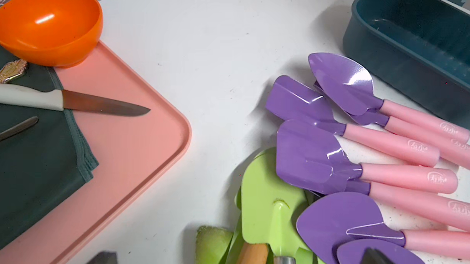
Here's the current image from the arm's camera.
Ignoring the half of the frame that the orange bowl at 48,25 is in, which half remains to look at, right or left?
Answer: Right
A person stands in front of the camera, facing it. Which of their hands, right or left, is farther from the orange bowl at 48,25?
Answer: Left
